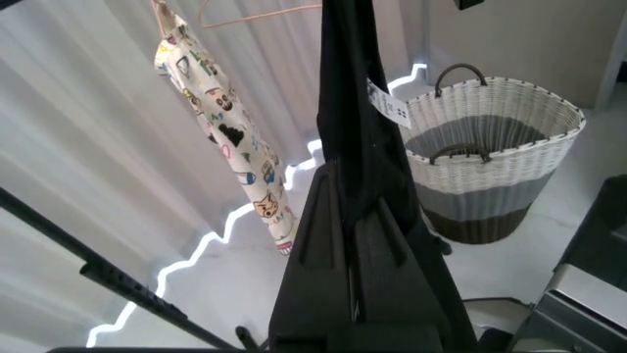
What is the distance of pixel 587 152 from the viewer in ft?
3.83

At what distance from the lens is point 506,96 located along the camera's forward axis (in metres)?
0.95

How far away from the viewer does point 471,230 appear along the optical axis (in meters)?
1.03

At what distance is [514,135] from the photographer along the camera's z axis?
1023mm

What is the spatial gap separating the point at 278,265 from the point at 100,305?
2.152 feet

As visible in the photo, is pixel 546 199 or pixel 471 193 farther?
pixel 546 199

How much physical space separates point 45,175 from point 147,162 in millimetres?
266

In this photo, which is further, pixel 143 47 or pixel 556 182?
pixel 556 182

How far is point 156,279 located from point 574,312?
1.28 metres

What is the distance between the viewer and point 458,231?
3.467 ft

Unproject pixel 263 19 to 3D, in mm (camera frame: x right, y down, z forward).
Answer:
(-161, -551, 1101)

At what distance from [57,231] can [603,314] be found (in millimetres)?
851

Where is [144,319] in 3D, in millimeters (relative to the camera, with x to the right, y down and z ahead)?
(-645, 554, 1237)

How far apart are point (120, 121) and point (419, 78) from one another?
150.0cm

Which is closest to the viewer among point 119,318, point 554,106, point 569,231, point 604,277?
point 604,277

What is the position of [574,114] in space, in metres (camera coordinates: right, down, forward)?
(0.663, -0.159, 0.784)

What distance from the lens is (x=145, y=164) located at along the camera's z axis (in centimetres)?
104.8

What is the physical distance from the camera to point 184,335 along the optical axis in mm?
1168

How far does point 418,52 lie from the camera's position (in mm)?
1677

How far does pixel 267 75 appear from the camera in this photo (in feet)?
3.97

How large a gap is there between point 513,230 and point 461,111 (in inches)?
17.23

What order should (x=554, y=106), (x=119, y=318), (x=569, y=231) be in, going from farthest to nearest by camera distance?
(x=119, y=318) → (x=569, y=231) → (x=554, y=106)

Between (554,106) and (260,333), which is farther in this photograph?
(260,333)
